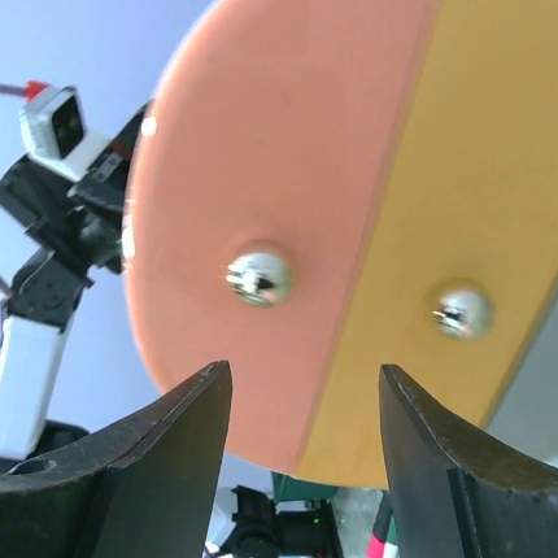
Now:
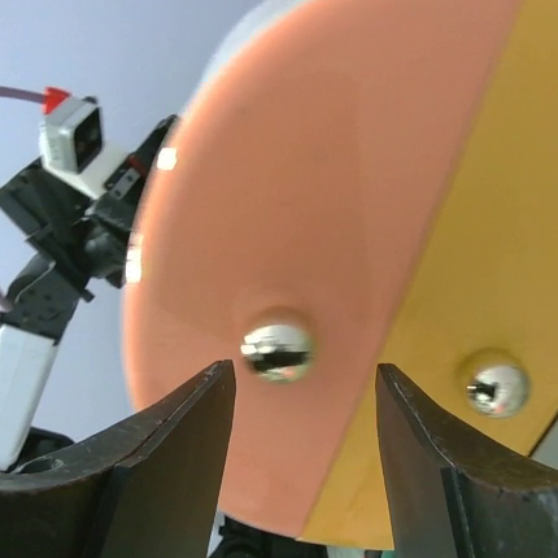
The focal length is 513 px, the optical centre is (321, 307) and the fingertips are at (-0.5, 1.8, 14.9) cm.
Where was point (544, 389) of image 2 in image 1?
[507, 315]
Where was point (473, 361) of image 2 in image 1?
[439, 289]
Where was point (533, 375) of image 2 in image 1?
[497, 301]
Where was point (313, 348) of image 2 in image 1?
[292, 275]
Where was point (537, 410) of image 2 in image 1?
[503, 335]
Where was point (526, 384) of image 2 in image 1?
[489, 309]
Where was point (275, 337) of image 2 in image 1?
[257, 265]
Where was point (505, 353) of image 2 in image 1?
[469, 282]
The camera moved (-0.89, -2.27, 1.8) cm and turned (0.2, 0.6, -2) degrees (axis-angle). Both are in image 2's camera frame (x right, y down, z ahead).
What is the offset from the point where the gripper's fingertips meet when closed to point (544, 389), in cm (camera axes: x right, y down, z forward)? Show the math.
Same point in image 1: (507, 315)
Lens distortion: small
Corrected for the turn = (507, 315) rotated by (-0.2, -0.6, 2) degrees = (501, 323)
Shift in y = 323 - 389 = -66 px
Pixels from centre = 323 - 307 = 16 px
Depth = (focal length * move down - pixels from centre * move ahead) / shift = (513 * (-2.27) - 16 * 1.8) / (-66) = (-1164.51 - 28.8) / (-66) = -1193.31 / (-66) = 18.1 cm
Right of the camera = (x - centre x) * depth / focal length = (544 - 321) * 18.1 / 513 = 7.9 cm
Down from the camera = (y - centre y) * depth / focal length = (389 - 307) * 18.1 / 513 = 2.9 cm
From the fingertips = (right, down, depth) - fingertips = (7.9, 2.9, 18.1) - (-0.5, 1.8, 14.9) = (8.4, 1.1, 3.2) cm
Between the fingers? no
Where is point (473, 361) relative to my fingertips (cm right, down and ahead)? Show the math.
Same point in image 1: (439, 289)
Lens distortion: small
Corrected for the turn = (439, 289) rotated by (-0.2, -0.6, 2) degrees = (434, 295)
Shift in y = 295 - 361 = -66 px
Pixels from centre = 295 - 307 = -12 px
Depth = (focal length * move down - pixels from centre * move ahead) / shift = (513 * (-2.27) - (-12) * 1.8) / (-66) = (-1164.51 - (-21.6)) / (-66) = -1142.91 / (-66) = 17.3 cm
Right of the camera = (x - centre x) * depth / focal length = (473 - 321) * 17.3 / 513 = 5.1 cm
Down from the camera = (y - centre y) * depth / focal length = (361 - 307) * 17.3 / 513 = 1.8 cm
From the fingertips = (right, down, depth) - fingertips = (5.1, 1.8, 17.3) - (-0.5, 1.8, 14.9) = (5.6, 0.0, 2.4) cm
Between the fingers? no
